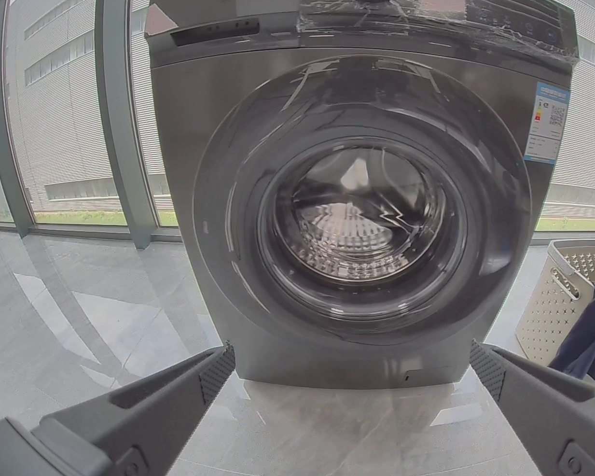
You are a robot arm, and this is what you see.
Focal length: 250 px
Find the distance between point 571,206 and point 120,275.
[1] 1253 mm
[2] 2473 mm
[3] 4880 mm
[4] 9630 mm

2

Give an estimate of the distance between point 189,223 and point 169,240.
[1] 1069 mm
[2] 497 mm

1

Which has the lower depth value, point 189,223 or point 120,275?
[1] point 120,275
[2] point 189,223

2

please estimate depth for point 420,433
[1] 457 mm
[2] 764 mm

1

Give me the depth of point 571,206.
[1] 9702 mm
[2] 934 mm
[3] 2039 mm
[4] 4447 mm

2

How far is point 448,147 from me, looking through this camera?
[1] 139 mm
[2] 439 mm
[3] 780 mm
[4] 247 mm

4

